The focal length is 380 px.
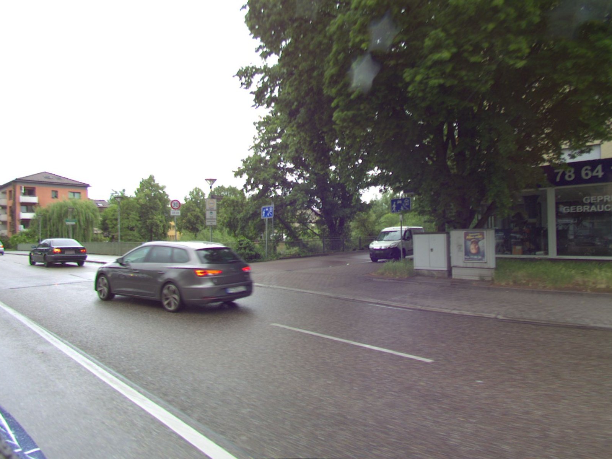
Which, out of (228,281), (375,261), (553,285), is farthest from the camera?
(375,261)

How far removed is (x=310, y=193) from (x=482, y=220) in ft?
46.4

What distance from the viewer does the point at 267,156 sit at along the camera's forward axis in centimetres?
2685

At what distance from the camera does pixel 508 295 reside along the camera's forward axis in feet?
30.4

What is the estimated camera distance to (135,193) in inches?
2872

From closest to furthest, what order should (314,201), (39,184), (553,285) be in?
1. (553,285)
2. (314,201)
3. (39,184)

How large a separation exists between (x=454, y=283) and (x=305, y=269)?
286 inches

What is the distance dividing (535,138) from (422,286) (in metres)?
5.68

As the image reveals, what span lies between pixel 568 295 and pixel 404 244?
10596mm

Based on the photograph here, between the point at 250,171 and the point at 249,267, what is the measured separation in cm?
1880

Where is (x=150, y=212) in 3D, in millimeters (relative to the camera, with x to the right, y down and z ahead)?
(-28897, -2984, 70532)

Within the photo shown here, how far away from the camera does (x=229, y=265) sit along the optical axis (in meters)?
7.14

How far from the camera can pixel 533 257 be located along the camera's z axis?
54.8ft

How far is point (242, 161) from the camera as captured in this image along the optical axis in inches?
1073

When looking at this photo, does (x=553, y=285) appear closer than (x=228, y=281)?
No

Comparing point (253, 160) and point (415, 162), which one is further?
point (253, 160)

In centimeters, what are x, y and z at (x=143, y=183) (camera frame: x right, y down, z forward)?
(-3116, -849, 7299)

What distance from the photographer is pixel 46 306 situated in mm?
8426

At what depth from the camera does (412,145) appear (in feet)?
39.7

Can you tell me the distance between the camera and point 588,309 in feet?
25.6

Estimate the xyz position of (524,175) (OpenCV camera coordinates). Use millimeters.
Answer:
(5964, -1423, 10415)

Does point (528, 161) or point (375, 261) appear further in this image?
point (375, 261)

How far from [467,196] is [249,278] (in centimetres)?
804
